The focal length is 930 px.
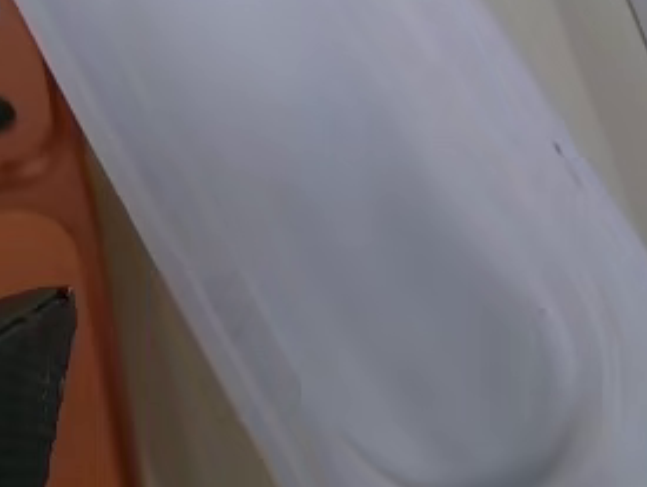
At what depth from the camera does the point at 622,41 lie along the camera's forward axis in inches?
9.48

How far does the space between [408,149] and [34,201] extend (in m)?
0.075

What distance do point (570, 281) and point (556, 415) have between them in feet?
0.096

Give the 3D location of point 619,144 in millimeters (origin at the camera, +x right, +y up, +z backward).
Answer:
(70, 24, -222)

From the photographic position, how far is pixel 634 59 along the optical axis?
0.786ft

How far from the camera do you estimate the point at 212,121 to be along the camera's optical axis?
171 mm

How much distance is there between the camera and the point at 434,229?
0.180 metres

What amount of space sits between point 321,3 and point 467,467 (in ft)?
0.321

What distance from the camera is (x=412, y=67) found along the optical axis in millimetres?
196

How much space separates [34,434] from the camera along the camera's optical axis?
8.8cm

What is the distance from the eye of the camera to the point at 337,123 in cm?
18.2

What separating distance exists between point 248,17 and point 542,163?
69mm

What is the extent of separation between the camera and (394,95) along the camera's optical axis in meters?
0.190

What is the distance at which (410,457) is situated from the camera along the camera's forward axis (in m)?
0.159

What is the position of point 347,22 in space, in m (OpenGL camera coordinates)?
(0.005, 0.046, -0.194)

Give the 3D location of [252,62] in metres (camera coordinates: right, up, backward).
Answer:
(-0.014, 0.035, -0.180)
